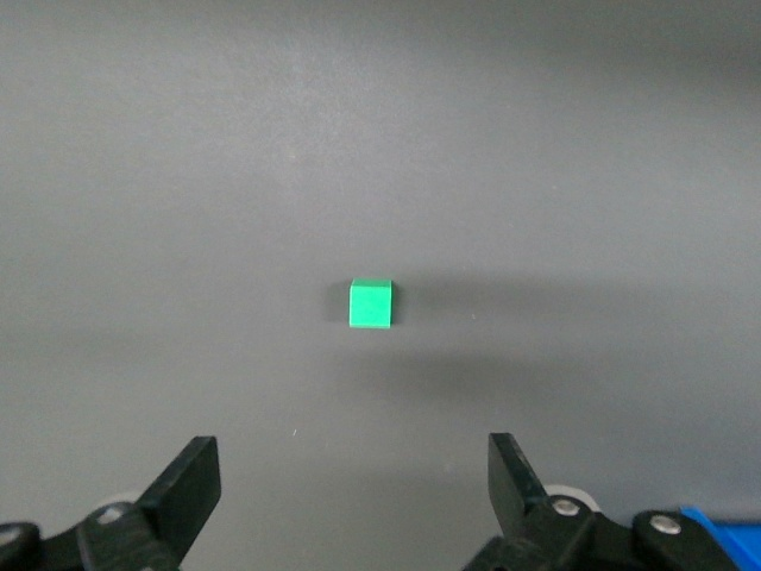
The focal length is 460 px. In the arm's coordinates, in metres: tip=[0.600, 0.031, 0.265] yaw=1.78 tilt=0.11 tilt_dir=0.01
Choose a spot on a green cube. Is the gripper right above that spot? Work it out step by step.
Green cube: at (369, 294)
Going straight down, the gripper lands at: (378, 307)
Error right in the image ≈ -0.007 m
Error up in the image ≈ 0.013 m
Image right, in the arm's axes = (cos(yaw), sin(yaw)) = (cos(1.78), sin(1.78)) = (-0.208, 0.978)
Image up, in the arm's axes = (-sin(yaw), cos(yaw)) = (-0.978, -0.208)
Move = error right × image right + error up × image up = -0.007 × (-0.208, 0.978) + 0.013 × (-0.978, -0.208) = (-0.011, -0.010) m
Goal = tip + move = (0.600, 0.031) + (-0.011, -0.010) = (0.589, 0.021) m
Length of the move = √((-0.011)² + (-0.010)²) = 0.015 m
Lined up (within 0.02 m)? 0.015 < 0.02, so yes
